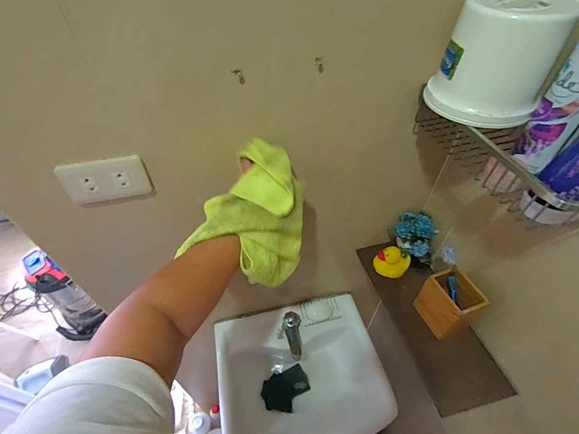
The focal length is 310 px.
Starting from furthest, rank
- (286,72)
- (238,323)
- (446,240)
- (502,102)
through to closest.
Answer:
(238,323), (446,240), (286,72), (502,102)

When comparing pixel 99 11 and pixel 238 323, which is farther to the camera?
pixel 238 323

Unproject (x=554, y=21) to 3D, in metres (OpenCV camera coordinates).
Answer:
(0.284, -0.210, 0.341)

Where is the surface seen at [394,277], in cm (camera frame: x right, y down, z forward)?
(24.4, 14.2, 73.0)

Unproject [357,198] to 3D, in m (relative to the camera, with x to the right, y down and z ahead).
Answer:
(0.162, -0.044, 0.739)

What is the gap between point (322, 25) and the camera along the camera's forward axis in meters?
0.49

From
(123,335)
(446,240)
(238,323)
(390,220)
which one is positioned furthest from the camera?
(238,323)

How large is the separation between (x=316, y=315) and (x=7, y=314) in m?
1.79

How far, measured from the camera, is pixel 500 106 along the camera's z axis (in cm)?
40.5

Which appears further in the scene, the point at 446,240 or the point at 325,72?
the point at 446,240

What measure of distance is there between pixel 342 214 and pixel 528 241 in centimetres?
36.1

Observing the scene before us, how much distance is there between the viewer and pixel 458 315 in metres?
0.57

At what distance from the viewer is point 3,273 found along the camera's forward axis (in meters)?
1.76

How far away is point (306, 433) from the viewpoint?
2.611ft

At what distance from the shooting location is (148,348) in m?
0.33

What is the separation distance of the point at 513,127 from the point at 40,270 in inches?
68.35

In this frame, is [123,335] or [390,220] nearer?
[123,335]

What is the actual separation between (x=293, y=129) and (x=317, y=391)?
729 mm

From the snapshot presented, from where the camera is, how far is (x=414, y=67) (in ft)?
1.78

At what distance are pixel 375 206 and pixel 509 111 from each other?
0.37 meters

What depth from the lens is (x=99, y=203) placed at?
0.48 meters

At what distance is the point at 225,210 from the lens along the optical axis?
1.441 ft

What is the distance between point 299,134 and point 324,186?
15.3 centimetres
